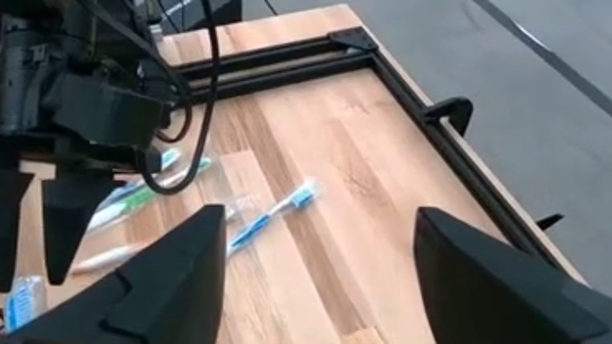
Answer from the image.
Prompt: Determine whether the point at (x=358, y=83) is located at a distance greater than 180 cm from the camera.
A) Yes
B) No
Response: B)

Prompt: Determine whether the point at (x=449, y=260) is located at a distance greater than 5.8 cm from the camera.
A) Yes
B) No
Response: A)

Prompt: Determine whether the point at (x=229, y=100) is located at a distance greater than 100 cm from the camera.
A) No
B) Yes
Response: A)

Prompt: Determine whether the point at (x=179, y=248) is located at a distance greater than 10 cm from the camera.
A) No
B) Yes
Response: A)

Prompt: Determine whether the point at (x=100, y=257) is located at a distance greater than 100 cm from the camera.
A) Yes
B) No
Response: B)

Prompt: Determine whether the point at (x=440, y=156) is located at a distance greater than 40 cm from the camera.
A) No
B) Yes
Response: B)

